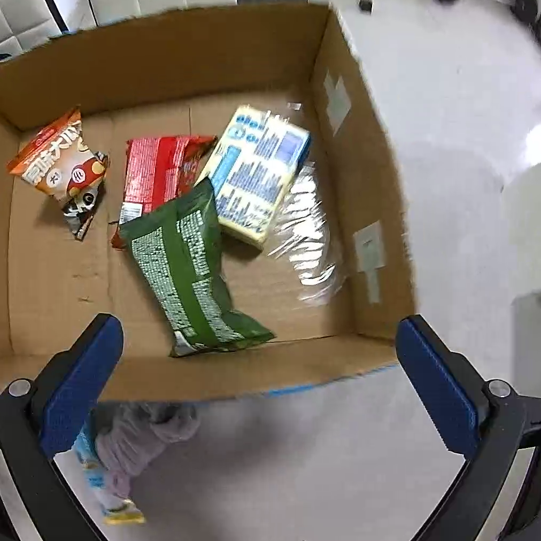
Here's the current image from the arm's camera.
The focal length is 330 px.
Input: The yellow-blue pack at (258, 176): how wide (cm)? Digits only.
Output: 6.2
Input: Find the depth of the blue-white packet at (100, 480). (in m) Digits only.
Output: 0.203
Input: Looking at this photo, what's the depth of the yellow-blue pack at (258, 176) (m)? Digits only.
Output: 0.228
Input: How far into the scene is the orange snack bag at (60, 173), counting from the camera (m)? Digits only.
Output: 0.217
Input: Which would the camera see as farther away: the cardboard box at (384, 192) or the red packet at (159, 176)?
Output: red packet
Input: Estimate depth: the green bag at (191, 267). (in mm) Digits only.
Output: 207
